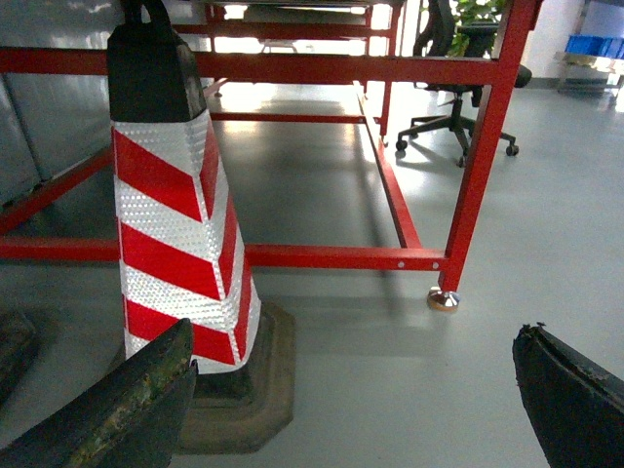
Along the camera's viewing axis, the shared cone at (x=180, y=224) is 55.0 centimeters out.
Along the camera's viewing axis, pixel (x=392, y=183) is 125.0 centimeters out.
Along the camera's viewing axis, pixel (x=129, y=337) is 62.9 centimeters out.
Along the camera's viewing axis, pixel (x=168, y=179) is 52.3 centimeters out.
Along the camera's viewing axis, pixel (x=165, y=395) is 8.1 centimeters out.
